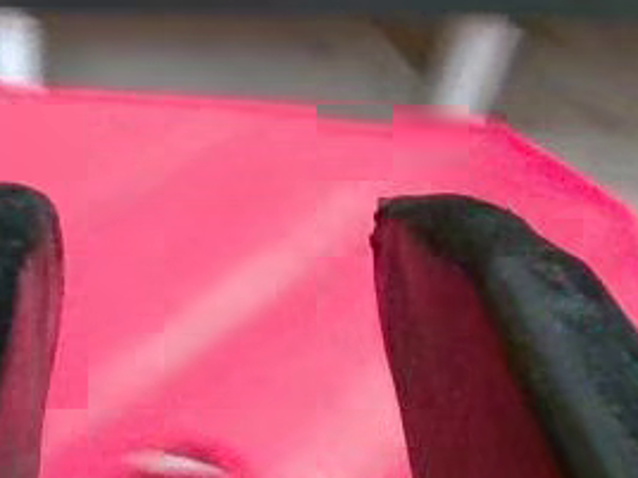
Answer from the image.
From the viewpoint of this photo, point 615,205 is 28.4 cm away.
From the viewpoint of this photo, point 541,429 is 6.5 cm away.
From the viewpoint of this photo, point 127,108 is 26.4 cm away.
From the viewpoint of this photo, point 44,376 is 8.3 cm away.
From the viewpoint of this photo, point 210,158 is 25.7 cm away.
